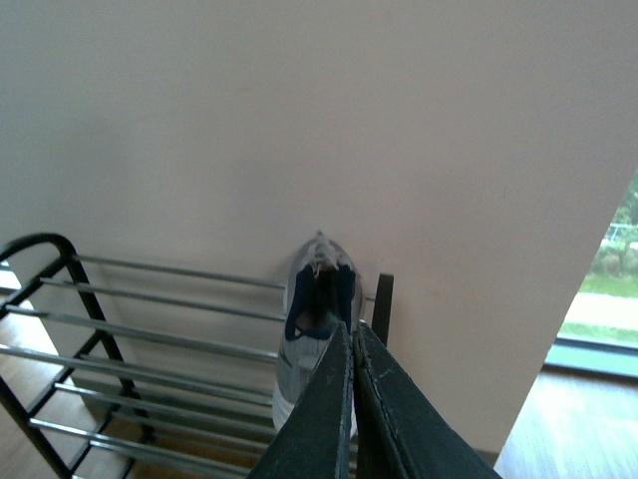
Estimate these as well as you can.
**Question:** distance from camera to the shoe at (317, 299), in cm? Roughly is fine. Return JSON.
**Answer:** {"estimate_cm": 43}

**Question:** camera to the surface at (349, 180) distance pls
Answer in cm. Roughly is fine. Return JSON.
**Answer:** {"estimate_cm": 51}

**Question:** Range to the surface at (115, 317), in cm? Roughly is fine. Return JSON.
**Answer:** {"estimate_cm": 74}

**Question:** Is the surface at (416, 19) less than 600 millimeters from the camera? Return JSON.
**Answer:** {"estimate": true}

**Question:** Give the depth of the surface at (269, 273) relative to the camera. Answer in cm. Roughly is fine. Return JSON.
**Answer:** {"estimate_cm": 60}

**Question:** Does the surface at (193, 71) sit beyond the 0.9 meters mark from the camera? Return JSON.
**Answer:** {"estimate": false}

